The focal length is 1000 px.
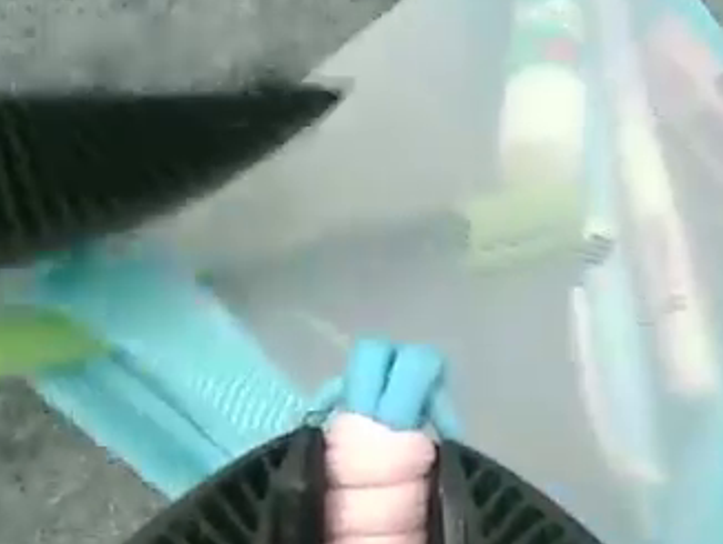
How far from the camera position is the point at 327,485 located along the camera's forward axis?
0.134 metres

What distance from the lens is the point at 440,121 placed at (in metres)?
0.291

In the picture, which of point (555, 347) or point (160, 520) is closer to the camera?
point (160, 520)

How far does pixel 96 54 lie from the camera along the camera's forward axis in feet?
0.931

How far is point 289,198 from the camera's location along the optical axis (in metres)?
0.283

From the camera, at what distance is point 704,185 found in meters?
0.299

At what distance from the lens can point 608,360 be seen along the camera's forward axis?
0.899 feet

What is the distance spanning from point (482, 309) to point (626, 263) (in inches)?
1.86

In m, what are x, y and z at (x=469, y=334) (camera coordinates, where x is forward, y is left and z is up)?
(0.270, -0.029, -0.017)

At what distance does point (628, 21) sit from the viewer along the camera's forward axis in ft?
0.985

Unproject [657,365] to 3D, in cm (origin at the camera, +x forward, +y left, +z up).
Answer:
(28.3, -8.6, -2.7)

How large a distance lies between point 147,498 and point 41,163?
0.467 feet

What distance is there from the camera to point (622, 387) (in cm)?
27.5

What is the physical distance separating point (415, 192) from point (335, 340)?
0.049 meters

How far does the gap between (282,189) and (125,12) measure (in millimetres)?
65

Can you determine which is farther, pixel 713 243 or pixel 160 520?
pixel 713 243

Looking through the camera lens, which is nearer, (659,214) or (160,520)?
(160,520)
